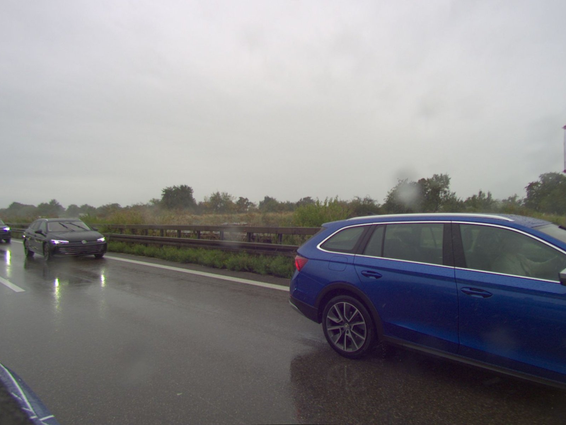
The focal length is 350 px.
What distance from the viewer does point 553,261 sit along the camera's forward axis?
2583mm

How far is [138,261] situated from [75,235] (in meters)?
2.53

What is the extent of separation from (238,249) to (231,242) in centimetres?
188

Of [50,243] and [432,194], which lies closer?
[50,243]

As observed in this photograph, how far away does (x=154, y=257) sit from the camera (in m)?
13.5

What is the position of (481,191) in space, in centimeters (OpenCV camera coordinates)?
(3426, -362, 5952)

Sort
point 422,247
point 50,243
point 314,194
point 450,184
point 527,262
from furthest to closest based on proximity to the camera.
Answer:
point 450,184
point 50,243
point 314,194
point 422,247
point 527,262

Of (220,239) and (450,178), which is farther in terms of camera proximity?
(450,178)

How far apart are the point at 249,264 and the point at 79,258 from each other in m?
7.25

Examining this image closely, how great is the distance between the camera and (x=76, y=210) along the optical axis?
13.1 m

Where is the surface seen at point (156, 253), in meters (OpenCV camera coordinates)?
(-4.72, 1.50, 13.42)

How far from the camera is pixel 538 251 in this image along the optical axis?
8.71 ft

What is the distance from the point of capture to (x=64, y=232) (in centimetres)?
1359

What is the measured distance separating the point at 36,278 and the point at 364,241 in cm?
901

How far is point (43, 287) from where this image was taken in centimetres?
803

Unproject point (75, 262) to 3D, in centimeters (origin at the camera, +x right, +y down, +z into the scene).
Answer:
(-730, 172, 1281)

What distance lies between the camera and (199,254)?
36.8 feet

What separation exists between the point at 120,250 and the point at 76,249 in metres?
2.58

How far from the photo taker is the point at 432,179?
225ft

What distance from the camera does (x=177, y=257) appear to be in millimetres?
12118

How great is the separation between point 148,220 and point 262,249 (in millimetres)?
8475

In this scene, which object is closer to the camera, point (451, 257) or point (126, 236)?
point (451, 257)

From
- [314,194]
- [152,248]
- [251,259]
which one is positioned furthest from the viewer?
[152,248]
